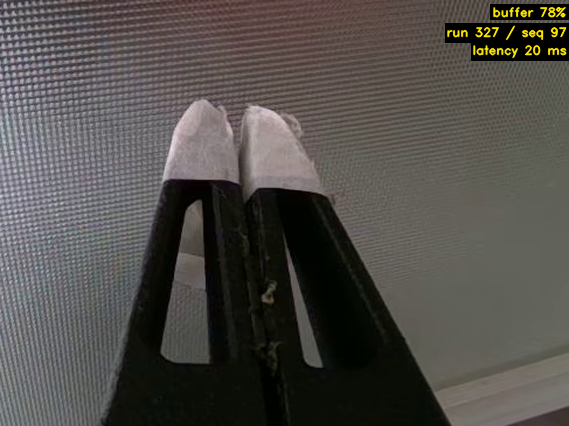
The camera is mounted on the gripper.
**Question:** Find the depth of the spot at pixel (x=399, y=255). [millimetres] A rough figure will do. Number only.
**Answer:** 375

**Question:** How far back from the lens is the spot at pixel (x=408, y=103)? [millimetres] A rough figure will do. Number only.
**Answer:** 319

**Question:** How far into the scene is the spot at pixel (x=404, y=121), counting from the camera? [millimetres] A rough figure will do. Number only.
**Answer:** 326

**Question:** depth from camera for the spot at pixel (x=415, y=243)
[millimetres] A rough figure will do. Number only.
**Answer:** 370

